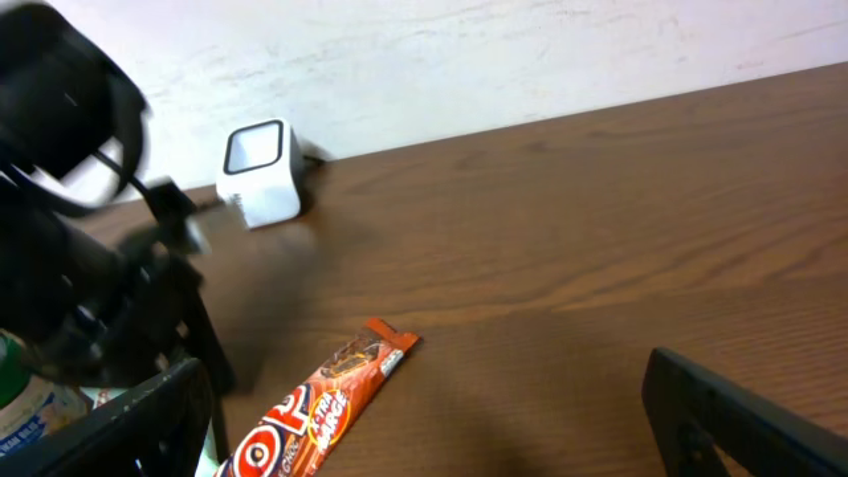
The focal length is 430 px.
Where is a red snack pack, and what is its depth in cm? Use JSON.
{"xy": [286, 445], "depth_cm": 24.7}
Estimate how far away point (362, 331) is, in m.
0.320
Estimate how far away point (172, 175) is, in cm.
63.7
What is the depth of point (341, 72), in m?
0.546
